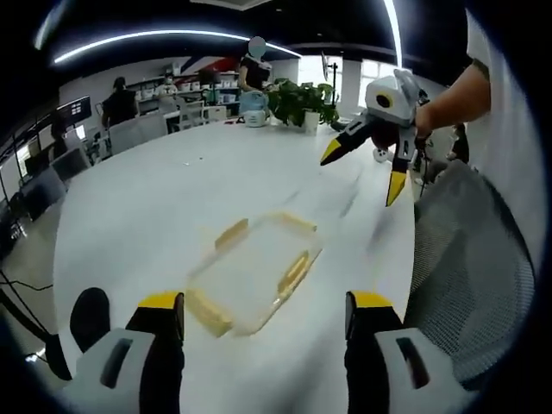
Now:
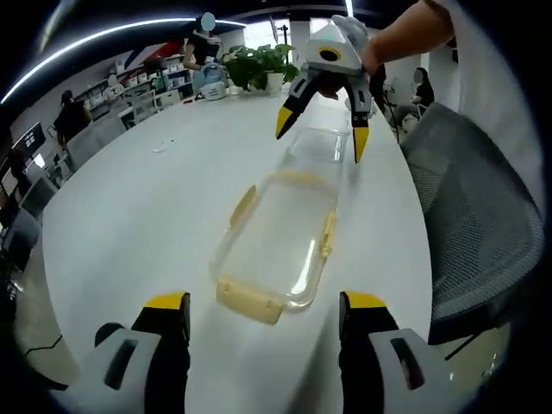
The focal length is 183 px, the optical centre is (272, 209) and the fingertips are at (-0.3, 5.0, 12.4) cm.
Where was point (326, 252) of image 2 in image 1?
[286, 293]
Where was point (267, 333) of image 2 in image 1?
[214, 344]
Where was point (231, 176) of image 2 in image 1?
[236, 205]
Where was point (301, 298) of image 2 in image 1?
[250, 325]
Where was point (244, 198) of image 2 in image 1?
[234, 227]
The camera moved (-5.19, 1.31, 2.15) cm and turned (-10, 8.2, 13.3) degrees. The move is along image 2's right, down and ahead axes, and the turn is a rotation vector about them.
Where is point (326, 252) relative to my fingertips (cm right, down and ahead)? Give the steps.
Same point in image 1: (286, 293)
Lens distortion: small
Without the rotation = (286, 293) rotated by (10, -8.2, -13.3) degrees = (274, 255)
Shift in x = 274 − 326 = -52 px
Pixels from centre = 274 − 272 = 2 px
Depth = (focal length × move right − pixels from centre × move ahead) / shift = (183 × (-5.19) − 2 × 2.15) / (-52) = (-949.77 − 4.3) / (-52) = -954.07 / (-52) = 18.3 cm
Right of the camera ≈ 5.7 cm
Down from the camera ≈ 4.5 cm
Offset = (right, down, depth) − fingertips = (5.7, 4.5, 18.3) − (-0.3, 5.0, 12.4) = (6.0, -0.5, 5.9) cm
Between the fingers? no
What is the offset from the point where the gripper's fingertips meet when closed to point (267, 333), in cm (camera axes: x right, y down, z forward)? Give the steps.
Same point in image 1: (214, 344)
Lens distortion: too large to triangulate
Depth by eye ≈ 13.3 cm
Right of the camera ≈ -0.4 cm
Down from the camera ≈ 10.8 cm
Offset = (right, down, depth) − fingertips = (-0.4, 10.8, 13.3) − (-0.3, 5.0, 12.4) = (-0.1, 5.8, 0.9) cm
Between the fingers? no
